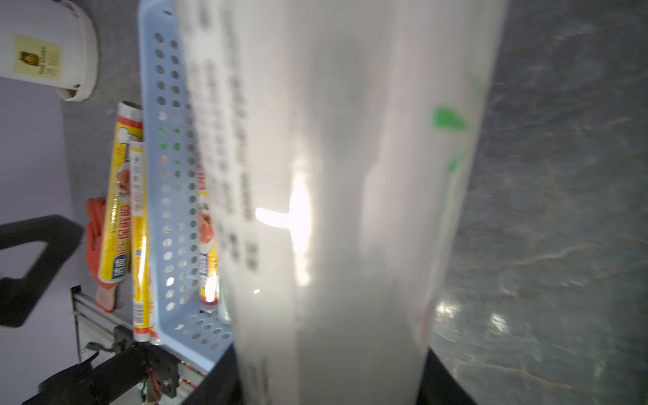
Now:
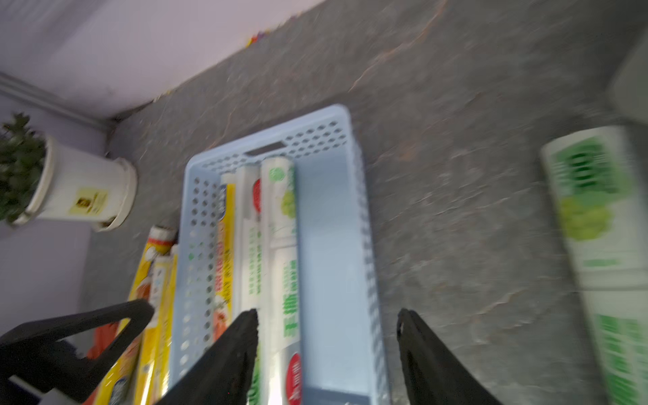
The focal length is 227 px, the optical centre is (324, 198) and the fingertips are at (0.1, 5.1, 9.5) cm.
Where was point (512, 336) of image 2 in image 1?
[551, 294]
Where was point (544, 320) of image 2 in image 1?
[603, 285]
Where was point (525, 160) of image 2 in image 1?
out of view
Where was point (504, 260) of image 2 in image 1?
[582, 207]
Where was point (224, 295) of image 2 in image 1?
[206, 196]
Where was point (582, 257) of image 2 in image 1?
out of view
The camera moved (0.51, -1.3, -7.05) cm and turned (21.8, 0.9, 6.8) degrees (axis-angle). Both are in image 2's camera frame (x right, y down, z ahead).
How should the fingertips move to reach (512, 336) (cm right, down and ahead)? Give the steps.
Same point in image 1: (551, 294)
Lens distortion: small
Without the rotation = (551, 294) rotated by (-21.8, -0.9, -6.8) degrees = (618, 380)
Shift in x = 618 - 512 = 106 px
Pixels from centre = 618 - 324 = 294 px
Depth = (focal length × move right - pixels from centre × move ahead) / shift = (227 × 0.51 - 294 × (-7.05)) / 106 = (115.77 - (-2072.7)) / 106 = 2188.47 / 106 = 20.6 cm
Right of the camera ≈ 17.0 cm
Down from the camera ≈ 11.7 cm
From the fingertips = (right, down, depth) - fingertips = (17.0, 11.7, 20.6) - (0.1, 5.1, 9.5) = (16.9, 6.6, 11.1) cm
Between the fingers? no
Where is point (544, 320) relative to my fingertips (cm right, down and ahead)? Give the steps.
Same point in image 1: (603, 285)
Lens distortion: small
Without the rotation = (603, 285) rotated by (-21.8, -0.9, -6.8) degrees = (671, 358)
Shift in x = 671 - 544 = 127 px
Pixels from centre = 671 - 324 = 347 px
Depth = (focal length × move right - pixels from centre × move ahead) / shift = (227 × 0.51 - 347 × (-7.05)) / 127 = (115.77 - (-2446.35)) / 127 = 2562.12 / 127 = 20.2 cm
Right of the camera ≈ 19.6 cm
Down from the camera ≈ 10.2 cm
From the fingertips = (right, down, depth) - fingertips = (19.6, 10.2, 20.2) - (0.1, 5.1, 9.5) = (19.5, 5.1, 10.7) cm
Between the fingers? no
